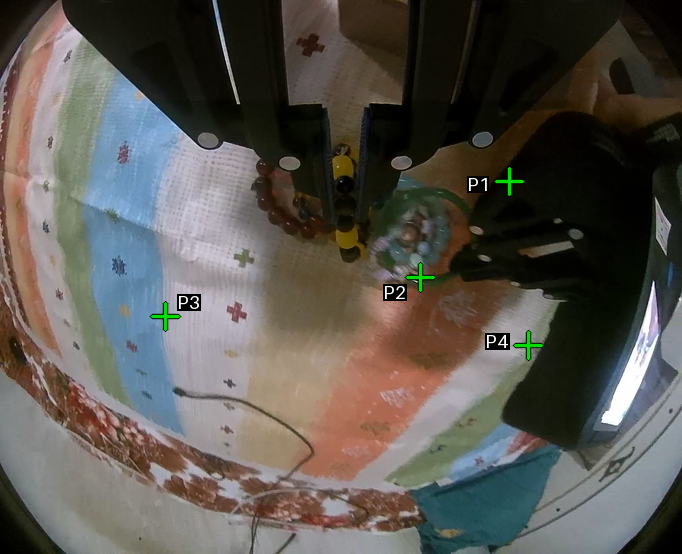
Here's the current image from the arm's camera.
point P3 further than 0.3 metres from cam No.
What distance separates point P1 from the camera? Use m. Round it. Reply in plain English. The depth is 0.07 metres.
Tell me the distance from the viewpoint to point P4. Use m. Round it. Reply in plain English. Roughly 0.23 metres.
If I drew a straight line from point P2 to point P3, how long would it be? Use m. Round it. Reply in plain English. Just about 0.25 metres.
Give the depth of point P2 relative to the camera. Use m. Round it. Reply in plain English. I'd estimate 0.21 metres.
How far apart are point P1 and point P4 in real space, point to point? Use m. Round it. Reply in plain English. Around 0.25 metres, point to point.
